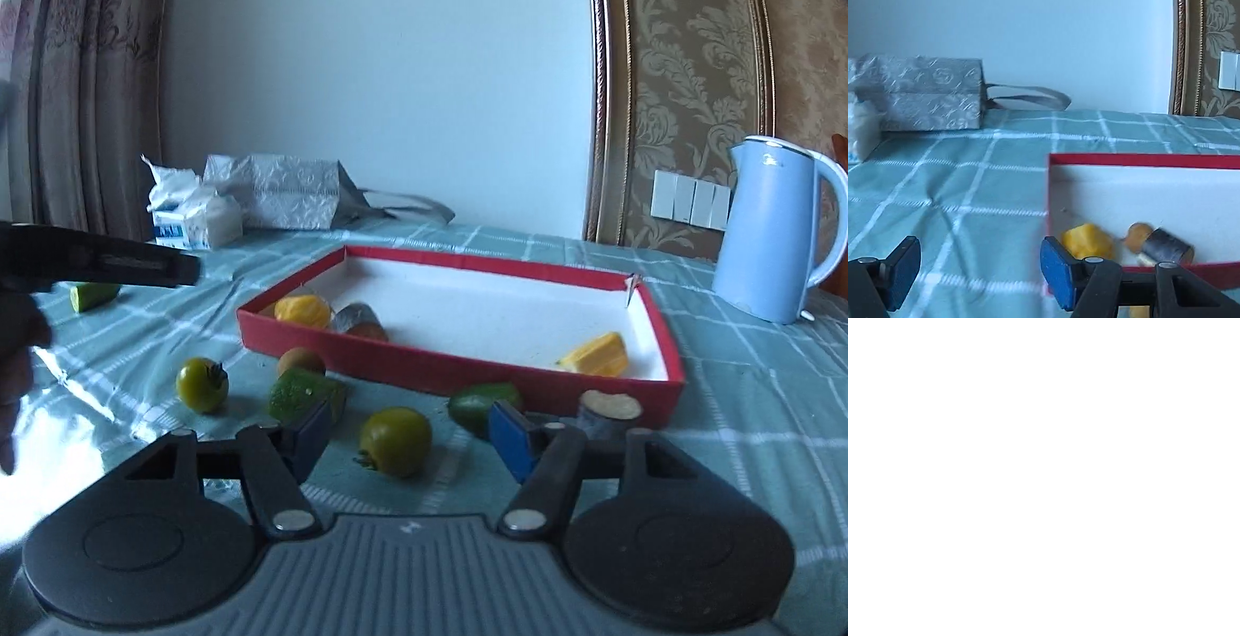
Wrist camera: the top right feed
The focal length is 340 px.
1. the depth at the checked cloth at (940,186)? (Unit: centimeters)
37.8cm.
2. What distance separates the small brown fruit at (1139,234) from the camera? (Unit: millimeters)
Close to 267mm.
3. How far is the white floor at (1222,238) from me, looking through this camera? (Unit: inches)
Depth: 11.6in.
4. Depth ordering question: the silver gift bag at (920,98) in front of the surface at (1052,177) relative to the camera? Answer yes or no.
No
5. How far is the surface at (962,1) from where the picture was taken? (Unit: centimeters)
73.9cm, roughly.
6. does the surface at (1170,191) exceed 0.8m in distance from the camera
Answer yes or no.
No
